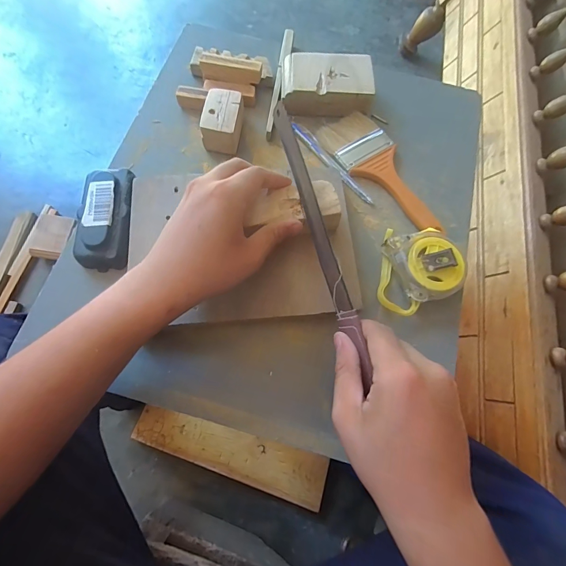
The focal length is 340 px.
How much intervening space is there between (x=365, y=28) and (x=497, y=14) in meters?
0.495

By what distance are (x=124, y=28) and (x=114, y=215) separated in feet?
3.710

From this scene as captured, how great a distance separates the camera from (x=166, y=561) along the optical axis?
468 mm

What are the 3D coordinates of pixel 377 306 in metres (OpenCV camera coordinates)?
(0.095, 0.024, 0.334)

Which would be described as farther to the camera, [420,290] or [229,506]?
[229,506]

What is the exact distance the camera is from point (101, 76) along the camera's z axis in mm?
1012

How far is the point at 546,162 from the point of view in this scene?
0.566 metres

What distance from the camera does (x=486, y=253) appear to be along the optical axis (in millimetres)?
578

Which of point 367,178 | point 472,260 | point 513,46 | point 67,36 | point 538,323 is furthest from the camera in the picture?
point 67,36

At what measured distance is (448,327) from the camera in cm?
32.8

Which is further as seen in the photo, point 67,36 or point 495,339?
point 67,36

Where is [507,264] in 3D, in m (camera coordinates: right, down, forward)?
(0.364, -0.030, 0.543)

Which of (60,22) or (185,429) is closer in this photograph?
(185,429)

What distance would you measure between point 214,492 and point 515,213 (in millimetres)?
767

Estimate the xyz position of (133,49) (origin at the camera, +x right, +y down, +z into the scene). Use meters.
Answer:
(-0.467, -0.729, 1.046)

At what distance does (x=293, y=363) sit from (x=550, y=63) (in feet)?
2.472

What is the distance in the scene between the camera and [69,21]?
1120 millimetres

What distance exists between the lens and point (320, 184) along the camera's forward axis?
0.310 meters

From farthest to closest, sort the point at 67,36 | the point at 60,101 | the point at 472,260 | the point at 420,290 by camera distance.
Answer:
the point at 67,36, the point at 60,101, the point at 472,260, the point at 420,290

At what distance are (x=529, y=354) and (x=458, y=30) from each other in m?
0.824

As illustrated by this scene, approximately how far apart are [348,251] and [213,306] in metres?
0.142

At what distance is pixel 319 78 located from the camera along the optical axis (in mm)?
379
